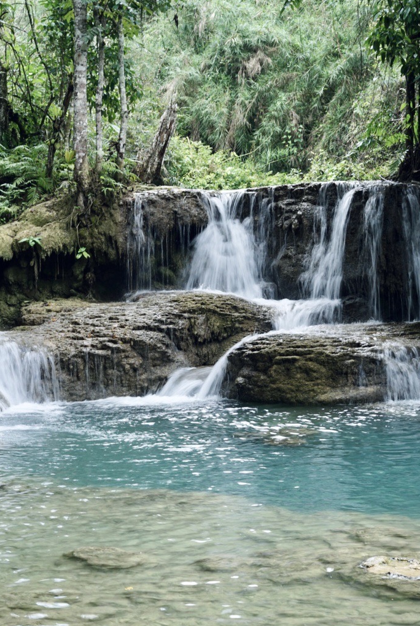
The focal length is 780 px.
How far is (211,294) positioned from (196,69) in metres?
15.1

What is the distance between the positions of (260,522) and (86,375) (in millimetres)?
7340

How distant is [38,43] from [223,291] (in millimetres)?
7918

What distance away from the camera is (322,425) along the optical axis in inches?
372

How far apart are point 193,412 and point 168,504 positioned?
16.0 ft

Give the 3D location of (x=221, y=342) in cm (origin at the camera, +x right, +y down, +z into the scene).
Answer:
(21, 52, 1352)

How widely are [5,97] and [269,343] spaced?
32.7 ft

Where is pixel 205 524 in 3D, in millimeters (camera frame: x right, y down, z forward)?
(-30, 1384, 5045)

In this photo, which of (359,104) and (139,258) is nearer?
(139,258)

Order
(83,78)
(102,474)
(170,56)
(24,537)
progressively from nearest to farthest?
(24,537), (102,474), (83,78), (170,56)

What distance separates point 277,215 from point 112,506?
1107 centimetres

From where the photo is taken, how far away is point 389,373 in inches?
447

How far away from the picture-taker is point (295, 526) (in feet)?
16.5

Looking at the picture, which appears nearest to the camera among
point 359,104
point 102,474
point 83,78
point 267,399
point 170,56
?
point 102,474

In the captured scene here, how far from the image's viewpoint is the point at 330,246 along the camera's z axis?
50.2 feet

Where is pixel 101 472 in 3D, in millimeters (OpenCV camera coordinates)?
(-958, 1414, 6804)

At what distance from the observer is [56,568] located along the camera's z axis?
406cm

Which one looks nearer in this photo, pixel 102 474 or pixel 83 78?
pixel 102 474

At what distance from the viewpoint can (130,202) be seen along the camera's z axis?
51.7 feet

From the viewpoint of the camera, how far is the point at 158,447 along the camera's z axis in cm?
804

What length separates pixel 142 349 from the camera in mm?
12466

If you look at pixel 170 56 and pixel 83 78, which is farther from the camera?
pixel 170 56

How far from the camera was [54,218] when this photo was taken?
15019 mm
